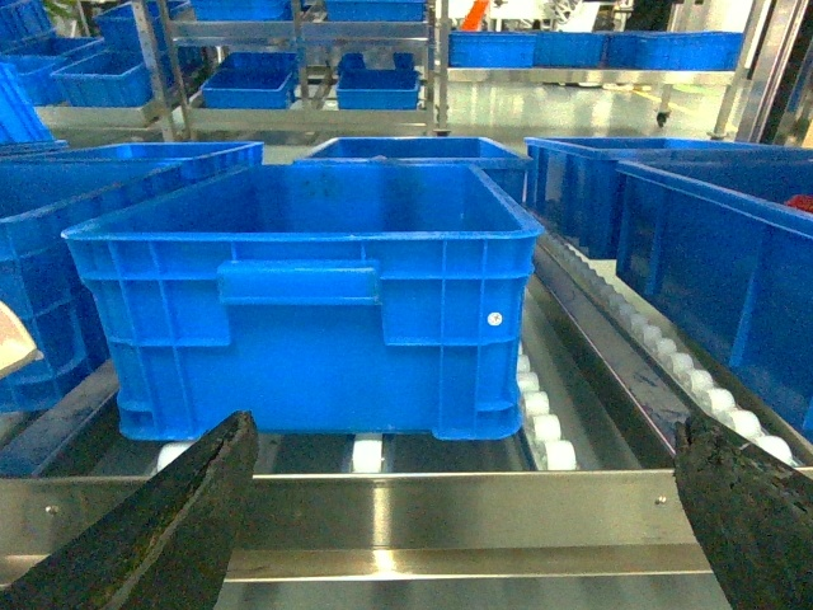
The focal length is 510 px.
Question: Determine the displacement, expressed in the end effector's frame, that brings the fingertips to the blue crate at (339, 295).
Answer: Left 5.9 cm, down 8.2 cm, forward 21.1 cm.

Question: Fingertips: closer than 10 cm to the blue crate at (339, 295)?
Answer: No.

